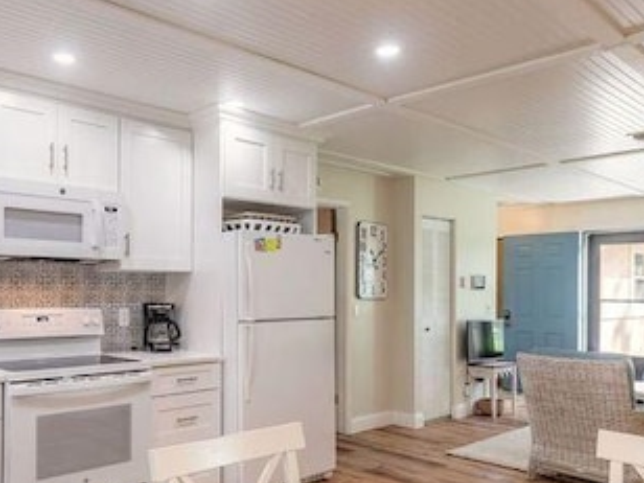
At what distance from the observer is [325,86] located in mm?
3418

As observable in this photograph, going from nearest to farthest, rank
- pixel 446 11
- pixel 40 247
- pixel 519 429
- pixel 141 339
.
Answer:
pixel 446 11 < pixel 40 247 < pixel 141 339 < pixel 519 429

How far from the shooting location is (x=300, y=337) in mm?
4007

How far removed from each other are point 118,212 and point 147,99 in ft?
2.20

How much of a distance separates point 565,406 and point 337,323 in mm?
1980

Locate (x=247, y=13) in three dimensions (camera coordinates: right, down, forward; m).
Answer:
(-0.31, -0.90, 2.54)

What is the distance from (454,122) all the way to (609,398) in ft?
6.41

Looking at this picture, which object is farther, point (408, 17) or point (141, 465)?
point (141, 465)

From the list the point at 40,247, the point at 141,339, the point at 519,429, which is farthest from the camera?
the point at 519,429

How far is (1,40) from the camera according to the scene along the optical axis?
269 cm

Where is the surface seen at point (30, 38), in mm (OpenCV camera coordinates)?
(-1283, -884, 2681)

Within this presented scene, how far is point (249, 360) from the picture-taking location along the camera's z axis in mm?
3683

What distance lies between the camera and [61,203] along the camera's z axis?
3.19m

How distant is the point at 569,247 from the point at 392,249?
8.86ft

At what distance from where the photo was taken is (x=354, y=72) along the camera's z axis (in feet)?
10.7

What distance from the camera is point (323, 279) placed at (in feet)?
13.7

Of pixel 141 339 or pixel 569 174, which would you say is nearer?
pixel 141 339

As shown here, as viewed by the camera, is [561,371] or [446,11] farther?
[561,371]

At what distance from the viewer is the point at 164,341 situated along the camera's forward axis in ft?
12.6

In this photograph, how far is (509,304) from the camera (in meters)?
8.00

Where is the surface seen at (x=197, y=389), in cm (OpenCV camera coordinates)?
(-75, 88, 360)

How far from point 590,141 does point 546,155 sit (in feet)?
1.56

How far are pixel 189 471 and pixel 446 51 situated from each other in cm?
232
